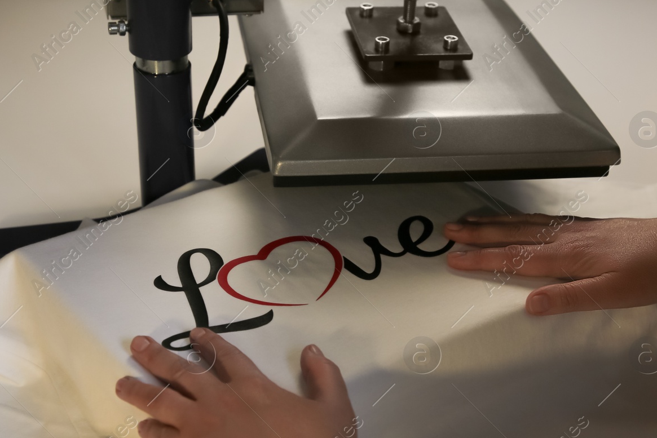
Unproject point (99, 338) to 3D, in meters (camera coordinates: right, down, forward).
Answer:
(-0.20, 0.10, 0.66)

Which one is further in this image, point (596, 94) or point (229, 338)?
point (596, 94)

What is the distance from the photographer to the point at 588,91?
1304 millimetres

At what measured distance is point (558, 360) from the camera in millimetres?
734

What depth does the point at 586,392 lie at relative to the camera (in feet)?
2.42

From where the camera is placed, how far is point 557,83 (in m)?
0.86

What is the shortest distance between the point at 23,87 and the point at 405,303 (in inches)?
31.9

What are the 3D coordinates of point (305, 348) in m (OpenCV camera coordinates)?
(-0.02, 0.11, 0.66)

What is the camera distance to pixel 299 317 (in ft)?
2.31

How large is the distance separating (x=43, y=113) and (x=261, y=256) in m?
0.59

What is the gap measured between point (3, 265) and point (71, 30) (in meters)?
0.78

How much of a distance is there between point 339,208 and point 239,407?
307 millimetres

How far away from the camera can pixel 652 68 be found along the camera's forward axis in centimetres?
138

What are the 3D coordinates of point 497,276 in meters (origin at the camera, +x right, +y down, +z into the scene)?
(0.16, 0.06, 0.76)

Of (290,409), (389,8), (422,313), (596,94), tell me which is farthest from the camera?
(596,94)

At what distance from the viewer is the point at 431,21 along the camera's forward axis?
926 mm

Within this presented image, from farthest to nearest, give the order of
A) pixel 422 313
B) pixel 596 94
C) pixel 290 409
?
pixel 596 94, pixel 422 313, pixel 290 409

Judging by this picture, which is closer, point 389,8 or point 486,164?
point 486,164

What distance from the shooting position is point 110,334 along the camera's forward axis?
661 millimetres

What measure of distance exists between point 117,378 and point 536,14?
1.19 metres

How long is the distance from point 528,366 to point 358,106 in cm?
30

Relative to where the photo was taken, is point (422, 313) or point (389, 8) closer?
point (422, 313)

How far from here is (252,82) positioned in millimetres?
902
